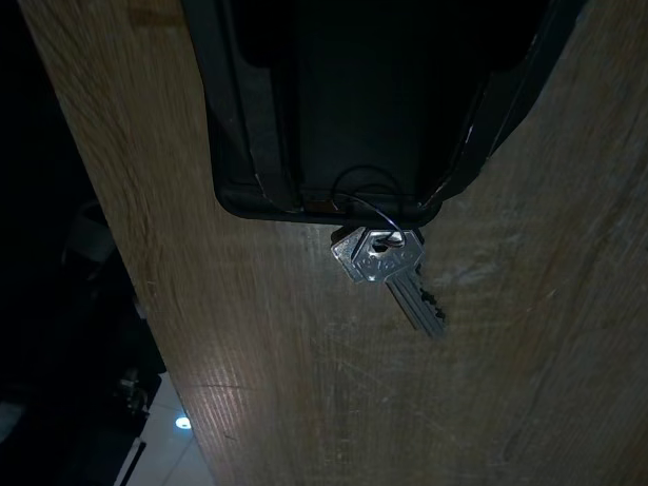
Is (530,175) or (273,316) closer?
(530,175)

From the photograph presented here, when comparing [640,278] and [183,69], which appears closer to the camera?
[183,69]

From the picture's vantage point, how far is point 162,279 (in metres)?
0.167

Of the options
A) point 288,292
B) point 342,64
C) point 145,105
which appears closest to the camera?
point 342,64

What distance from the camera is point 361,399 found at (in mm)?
220

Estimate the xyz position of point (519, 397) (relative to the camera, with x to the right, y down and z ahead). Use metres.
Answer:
(0.104, 0.082, 0.216)

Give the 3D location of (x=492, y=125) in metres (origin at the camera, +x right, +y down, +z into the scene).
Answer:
(0.029, -0.020, 0.071)

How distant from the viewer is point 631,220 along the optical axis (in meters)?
0.141

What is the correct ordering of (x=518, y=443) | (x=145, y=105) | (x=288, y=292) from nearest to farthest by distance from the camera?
(x=145, y=105), (x=288, y=292), (x=518, y=443)

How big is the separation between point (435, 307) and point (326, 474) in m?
0.179

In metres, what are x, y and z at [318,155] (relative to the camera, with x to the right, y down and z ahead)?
(-0.001, -0.021, 0.099)

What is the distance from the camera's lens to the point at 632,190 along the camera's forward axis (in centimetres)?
13.4

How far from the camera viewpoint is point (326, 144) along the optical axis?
0.318 ft

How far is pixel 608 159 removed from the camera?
0.416 ft

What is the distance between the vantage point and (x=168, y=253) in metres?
0.158

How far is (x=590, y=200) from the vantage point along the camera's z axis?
0.136 meters

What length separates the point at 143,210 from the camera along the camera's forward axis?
14.4cm

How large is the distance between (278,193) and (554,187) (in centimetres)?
9.6

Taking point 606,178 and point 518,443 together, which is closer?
point 606,178

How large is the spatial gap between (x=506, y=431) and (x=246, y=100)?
9.84 inches

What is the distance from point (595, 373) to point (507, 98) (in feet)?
0.626

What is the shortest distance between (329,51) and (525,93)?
0.129ft

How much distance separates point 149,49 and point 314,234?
71mm
